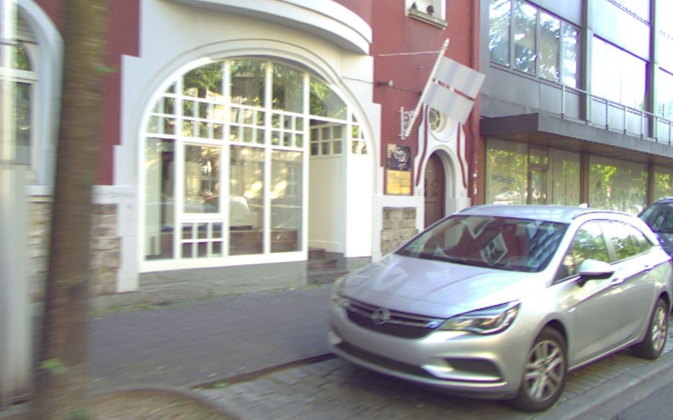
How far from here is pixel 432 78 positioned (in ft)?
36.3

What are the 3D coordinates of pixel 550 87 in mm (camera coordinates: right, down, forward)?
(5460, -3078, 16485)

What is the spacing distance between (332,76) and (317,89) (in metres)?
0.39

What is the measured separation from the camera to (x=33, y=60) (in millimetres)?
6492

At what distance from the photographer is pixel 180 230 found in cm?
782

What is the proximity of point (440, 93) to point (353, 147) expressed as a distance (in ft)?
5.82

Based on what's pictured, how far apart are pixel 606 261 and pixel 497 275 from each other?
0.99 meters

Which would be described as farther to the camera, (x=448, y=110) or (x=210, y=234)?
(x=448, y=110)

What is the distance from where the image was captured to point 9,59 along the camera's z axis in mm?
6275

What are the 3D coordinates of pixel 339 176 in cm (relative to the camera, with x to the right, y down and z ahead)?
(2, -58, 1062)

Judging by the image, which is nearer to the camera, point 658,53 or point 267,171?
point 267,171

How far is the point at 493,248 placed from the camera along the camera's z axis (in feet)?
22.1

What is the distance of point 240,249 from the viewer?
8.79m

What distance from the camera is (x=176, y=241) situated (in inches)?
307

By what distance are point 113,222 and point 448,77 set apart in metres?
6.44

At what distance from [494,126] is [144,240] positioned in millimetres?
8834

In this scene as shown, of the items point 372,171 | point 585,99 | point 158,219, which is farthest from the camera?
point 585,99

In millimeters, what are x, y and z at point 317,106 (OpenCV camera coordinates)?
(-395, -1948, 11735)

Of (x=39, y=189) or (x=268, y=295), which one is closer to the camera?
(x=39, y=189)

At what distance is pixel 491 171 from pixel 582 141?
3.58m

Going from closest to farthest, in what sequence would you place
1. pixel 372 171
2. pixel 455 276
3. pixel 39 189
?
1. pixel 455 276
2. pixel 39 189
3. pixel 372 171

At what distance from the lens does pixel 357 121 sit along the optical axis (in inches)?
417

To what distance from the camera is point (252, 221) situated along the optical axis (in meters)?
10.3
